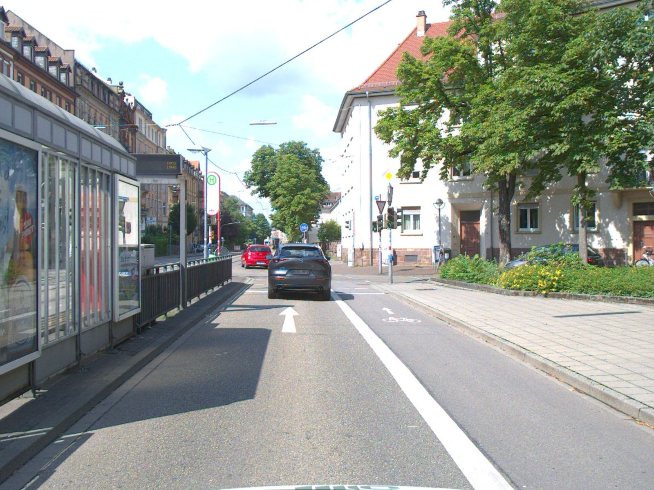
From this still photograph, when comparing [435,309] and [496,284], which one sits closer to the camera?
[435,309]

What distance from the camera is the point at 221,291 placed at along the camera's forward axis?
19.5m

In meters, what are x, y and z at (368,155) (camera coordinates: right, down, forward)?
(2.53, -5.27, 40.84)

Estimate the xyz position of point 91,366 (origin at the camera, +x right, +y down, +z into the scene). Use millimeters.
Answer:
(-2684, 1327, 7483)

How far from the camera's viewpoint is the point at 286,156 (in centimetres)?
7581

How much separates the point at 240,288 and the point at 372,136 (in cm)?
2058

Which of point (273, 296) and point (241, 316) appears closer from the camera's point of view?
point (241, 316)

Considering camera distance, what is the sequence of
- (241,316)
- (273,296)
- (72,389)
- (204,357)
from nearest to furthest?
(72,389) < (204,357) < (241,316) < (273,296)

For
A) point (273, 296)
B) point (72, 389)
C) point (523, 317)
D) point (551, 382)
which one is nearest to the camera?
point (72, 389)

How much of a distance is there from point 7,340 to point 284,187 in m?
64.1

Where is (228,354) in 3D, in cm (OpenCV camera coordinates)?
(-136, 144, 904)

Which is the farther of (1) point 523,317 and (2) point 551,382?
(1) point 523,317

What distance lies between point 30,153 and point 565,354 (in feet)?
23.2

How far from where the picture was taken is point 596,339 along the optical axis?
999 centimetres

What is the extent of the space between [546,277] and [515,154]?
504 centimetres

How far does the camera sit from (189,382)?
721 cm

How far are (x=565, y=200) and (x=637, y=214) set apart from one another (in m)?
3.58

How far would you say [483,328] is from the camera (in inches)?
460

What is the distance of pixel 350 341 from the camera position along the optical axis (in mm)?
10545

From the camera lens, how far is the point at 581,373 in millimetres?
7657

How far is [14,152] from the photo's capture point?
5390mm

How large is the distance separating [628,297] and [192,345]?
32.1 feet

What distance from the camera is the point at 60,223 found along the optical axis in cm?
660
